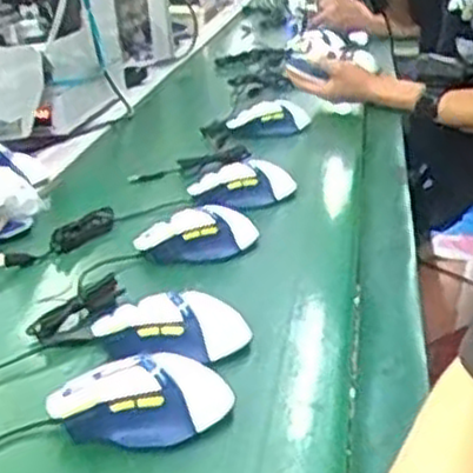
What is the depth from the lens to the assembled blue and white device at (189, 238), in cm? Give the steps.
Edge pixels: (133, 246), (255, 226)
Actual size parallel to the image plane: about 12.2 cm
Size in pixels = sqrt((255 - 133)^2 + (246 - 226)^2) = 124 px
Focal length: about 890 px
Distance from the camera = focal length * actual size / size in pixels = 890 * 12.2 / 124 = 87.6 cm
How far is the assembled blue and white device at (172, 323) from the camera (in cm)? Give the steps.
Edge pixels: (90, 326), (253, 335)
Actual size parallel to the image plane: about 12.6 cm
Size in pixels = sqrt((253 - 90)^2 + (335 - 326)^2) = 163 px
Distance from the camera = focal length * actual size / size in pixels = 890 * 12.6 / 163 = 68.8 cm
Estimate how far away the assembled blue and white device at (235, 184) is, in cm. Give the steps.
Edge pixels: (193, 201), (292, 176)
Actual size parallel to the image plane: about 11.6 cm
Size in pixels = sqrt((292 - 193)^2 + (201 - 176)^2) = 102 px
Distance from the camera = focal length * actual size / size in pixels = 890 * 11.6 / 102 = 101.2 cm
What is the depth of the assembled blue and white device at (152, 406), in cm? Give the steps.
Edge pixels: (45, 409), (235, 394)
Actual size parallel to the image plane: about 12.7 cm
Size in pixels = sqrt((235 - 45)^2 + (409 - 394)^2) = 191 px
Distance from the camera = focal length * actual size / size in pixels = 890 * 12.7 / 191 = 59.2 cm
